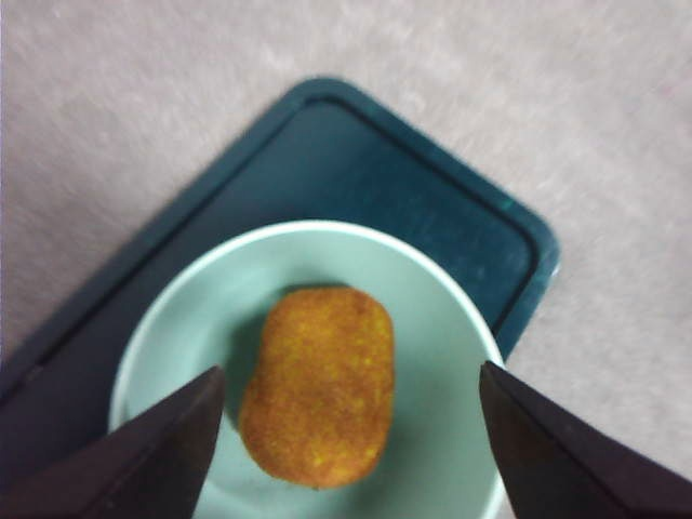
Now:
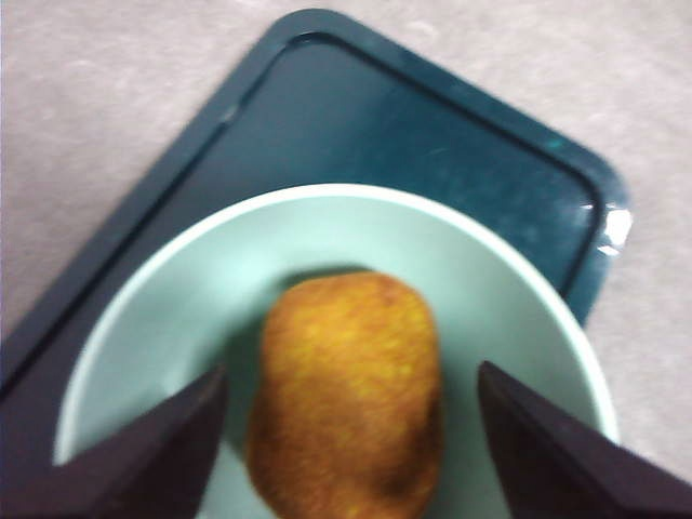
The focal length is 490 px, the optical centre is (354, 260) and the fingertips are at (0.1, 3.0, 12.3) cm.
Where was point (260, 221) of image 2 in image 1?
[273, 245]
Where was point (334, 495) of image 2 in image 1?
[306, 448]
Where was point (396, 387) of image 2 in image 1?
[359, 373]
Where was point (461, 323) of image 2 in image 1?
[413, 333]
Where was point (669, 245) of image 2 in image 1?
[589, 293]
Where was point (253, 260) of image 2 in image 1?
[261, 272]
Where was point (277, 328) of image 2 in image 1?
[275, 323]
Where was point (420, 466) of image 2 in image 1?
[371, 432]
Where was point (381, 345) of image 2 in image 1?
[351, 342]
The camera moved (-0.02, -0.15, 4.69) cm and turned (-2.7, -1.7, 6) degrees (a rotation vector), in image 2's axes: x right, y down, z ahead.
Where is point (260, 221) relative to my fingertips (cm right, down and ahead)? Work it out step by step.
In image 1: (273, 245)
Lens distortion: small
Corrected for the turn = (273, 245) rotated by (2.7, 1.7, -6) degrees = (285, 230)
Disparity in x = 285 - 260 = 25 px
Pixels from centre = 285 - 354 = -69 px
Depth = (focal length × move right - pixels from centre × move ahead) / disparity = (490 × (-0.02) - (-69) × 4.69) / 25 = (-9.8 - (-323.61)) / 25 = 313.81 / 25 = 12.6 cm
Right of the camera = (x - centre x) × depth / focal length = (260 - 354) × 12.6 / 490 = -2.4 cm
Down from the camera = (y - centre y) × depth / focal length = (221 - 260) × 12.6 / 490 = -1.0 cm
Offset = (right, down, depth) - fingertips = (-2.4, -1.0, 12.6) - (0.1, 3.0, 12.3) = (-2.5, -4.0, 0.3) cm
Between the fingers? no
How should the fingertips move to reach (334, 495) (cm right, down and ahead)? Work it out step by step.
In image 1: (306, 448)
Lens distortion: small
Corrected for the turn = (306, 448) rotated by (2.7, 1.7, -6) degrees = (340, 425)
Disparity in y = 425 - 495 = -70 px
Pixels from centre = 425 - 260 = 165 px
Depth = (focal length × move down - pixels from centre × move ahead) / disparity = (490 × (-0.15) - 165 × 4.69) / (-70) = (-73.5 - 773.85) / (-70) = -847.35 / (-70) = 12.1 cm
Right of the camera = (x - centre x) × depth / focal length = (334 - 354) × 12.1 / 490 = -0.5 cm
Down from the camera = (y - centre y) × depth / focal length = (495 - 260) × 12.1 / 490 = 5.8 cm
Offset = (right, down, depth) - fingertips = (-0.5, 5.8, 12.1) - (0.1, 3.0, 12.3) = (-0.6, 2.8, -0.2) cm
Between the fingers? no
